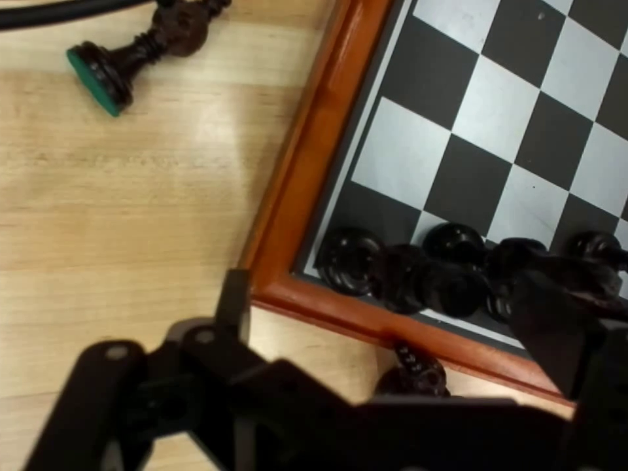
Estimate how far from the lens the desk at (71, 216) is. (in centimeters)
Approximately 19.3 cm.
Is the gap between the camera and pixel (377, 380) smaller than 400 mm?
Yes.
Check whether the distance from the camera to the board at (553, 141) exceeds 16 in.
No.
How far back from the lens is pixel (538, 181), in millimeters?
246 mm, roughly.
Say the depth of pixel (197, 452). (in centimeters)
It's about 22.0 cm away.
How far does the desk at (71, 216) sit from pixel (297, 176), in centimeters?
9.5 cm
